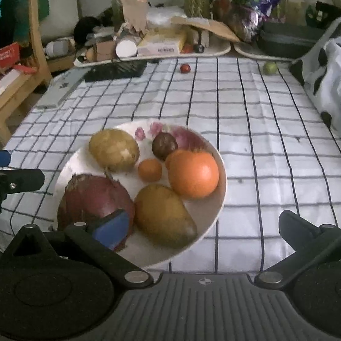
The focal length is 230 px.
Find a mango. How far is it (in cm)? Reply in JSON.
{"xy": [165, 219], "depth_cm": 19.3}
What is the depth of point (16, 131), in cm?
35.4
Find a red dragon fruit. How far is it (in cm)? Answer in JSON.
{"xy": [94, 203], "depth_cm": 16.4}
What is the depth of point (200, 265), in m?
0.203
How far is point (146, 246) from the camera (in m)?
0.202
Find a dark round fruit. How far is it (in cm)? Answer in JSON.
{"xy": [165, 145], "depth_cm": 27.6}
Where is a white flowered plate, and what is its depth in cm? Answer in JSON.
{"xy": [207, 213], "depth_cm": 21.6}
